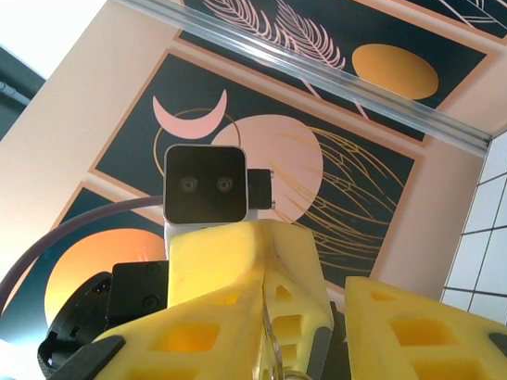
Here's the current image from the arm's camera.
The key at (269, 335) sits 0.7 inches from the gripper's fingertips.
